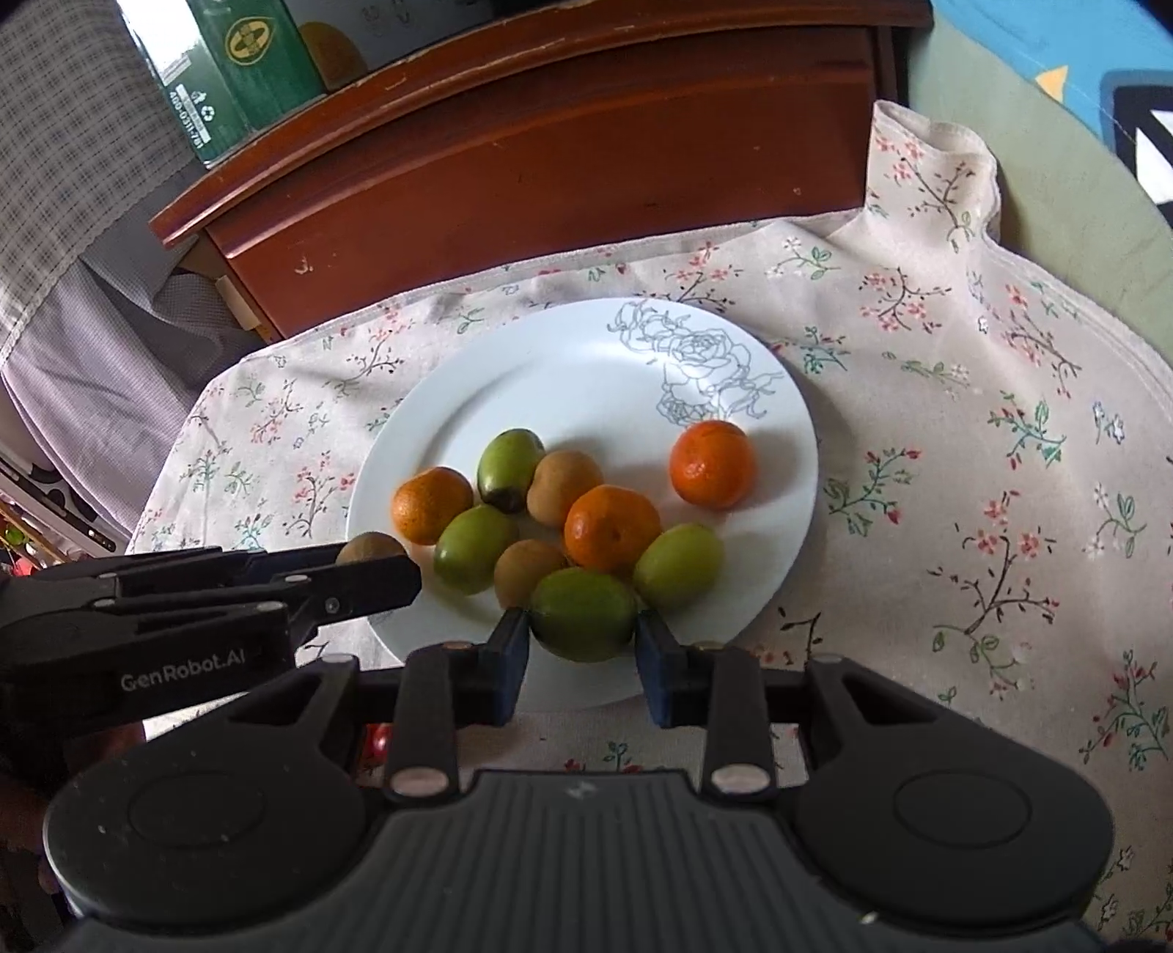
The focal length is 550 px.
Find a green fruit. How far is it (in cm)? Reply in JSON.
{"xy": [583, 614], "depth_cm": 13.6}
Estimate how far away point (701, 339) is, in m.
0.242
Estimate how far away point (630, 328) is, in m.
0.261
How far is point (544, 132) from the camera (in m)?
0.245
